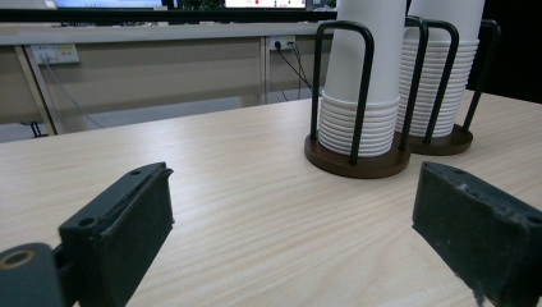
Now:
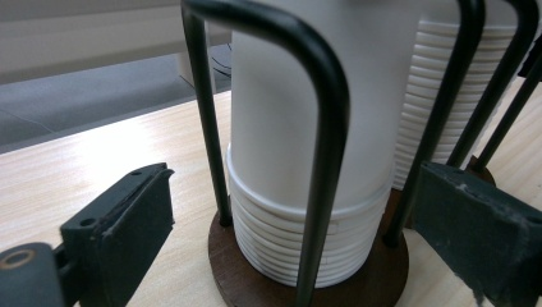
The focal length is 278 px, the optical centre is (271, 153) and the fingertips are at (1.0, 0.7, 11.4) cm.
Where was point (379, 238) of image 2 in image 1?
[395, 148]
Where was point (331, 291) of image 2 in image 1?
[367, 159]
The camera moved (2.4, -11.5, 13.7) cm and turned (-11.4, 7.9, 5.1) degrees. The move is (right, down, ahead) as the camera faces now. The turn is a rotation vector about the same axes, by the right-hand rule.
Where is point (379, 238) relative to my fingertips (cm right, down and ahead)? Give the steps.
In image 1: (395, 148)
Lens distortion: small
Without the rotation = (395, 148) rotated by (11.4, -7.9, -5.1) degrees = (351, 84)
Parallax in y = 84 - 238 = -154 px
Pixels from centre = 84 - 153 = -69 px
Depth = (focal length * move down - pixels from centre * move ahead) / parallax = (278 * (-11.5) - (-69) * 13.7) / (-154) = (-3197 - (-945.3)) / (-154) = -2251.7 / (-154) = 14.6 cm
Right of the camera = (x - centre x) * depth / focal length = (379 - 271) * 14.6 / 278 = 5.7 cm
Down from the camera = (y - centre y) * depth / focal length = (238 - 153) * 14.6 / 278 = 4.5 cm
From the fingertips = (right, down, depth) - fingertips = (5.7, 4.5, 14.6) - (1.0, 0.7, 11.4) = (4.7, 3.8, 3.2) cm
Between the fingers? no
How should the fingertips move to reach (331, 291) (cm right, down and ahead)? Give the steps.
In image 1: (367, 159)
Lens distortion: small
Without the rotation = (367, 159) rotated by (11.4, -7.9, -5.1) degrees = (325, 97)
Parallax in y = 97 - 291 = -194 px
Pixels from centre = 97 - 153 = -56 px
Depth = (focal length * move down - pixels from centre * move ahead) / parallax = (278 * (-11.5) - (-56) * 13.7) / (-194) = (-3197 - (-767.2)) / (-194) = -2429.8 / (-194) = 12.5 cm
Right of the camera = (x - centre x) * depth / focal length = (331 - 271) * 12.5 / 278 = 2.7 cm
Down from the camera = (y - centre y) * depth / focal length = (291 - 153) * 12.5 / 278 = 6.2 cm
From the fingertips = (right, down, depth) - fingertips = (2.7, 6.2, 12.5) - (1.0, 0.7, 11.4) = (1.7, 5.5, 1.1) cm
Between the fingers? no
